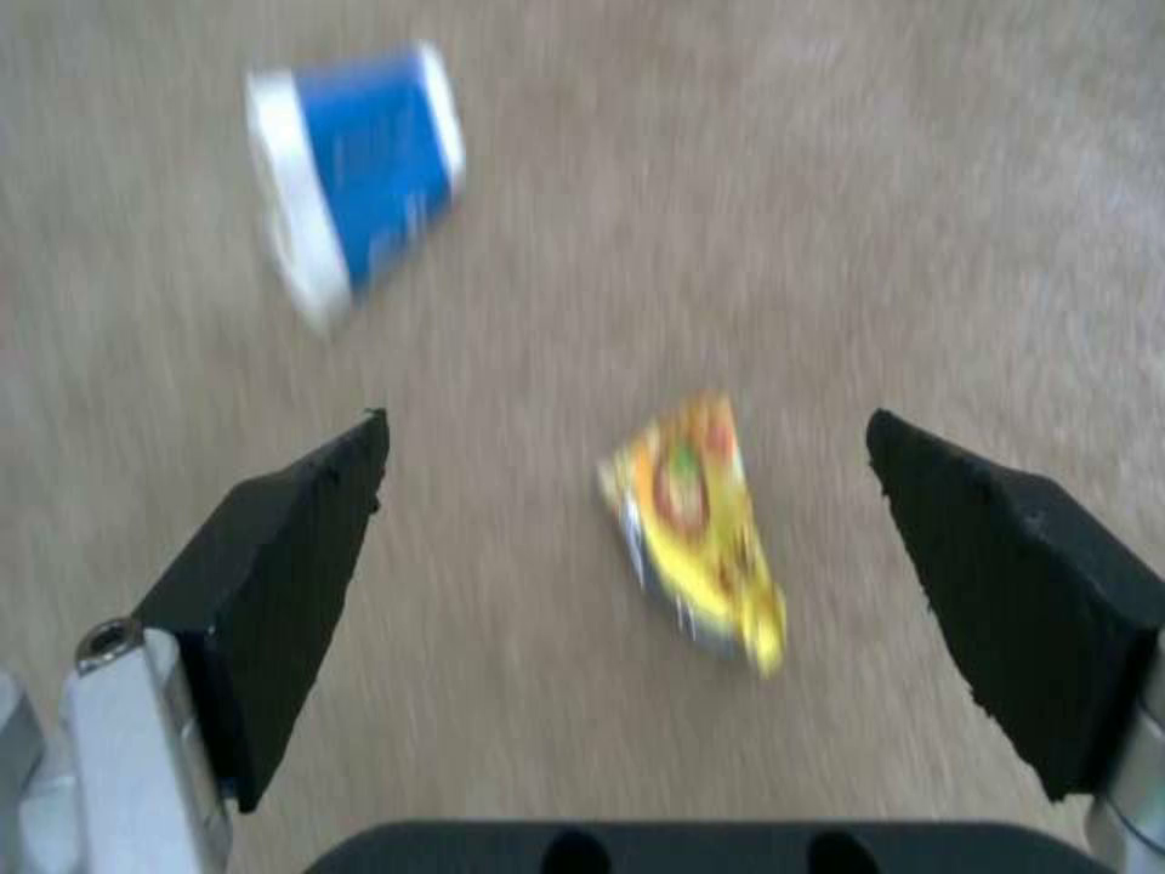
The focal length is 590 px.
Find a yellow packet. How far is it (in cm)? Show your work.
Location: (674, 487)
Edge pixels: (634, 563), (756, 530)
Size in pixels = sqrt((756 - 634)**2 + (563 - 530)**2) = 126 px
True size ~ 6.1 cm
Distance = focal length * true size / size in pixels = 590 * 6.1 / 126 = 28.6 cm
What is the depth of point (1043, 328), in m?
0.360
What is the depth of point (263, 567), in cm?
7.9
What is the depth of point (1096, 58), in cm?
44.4
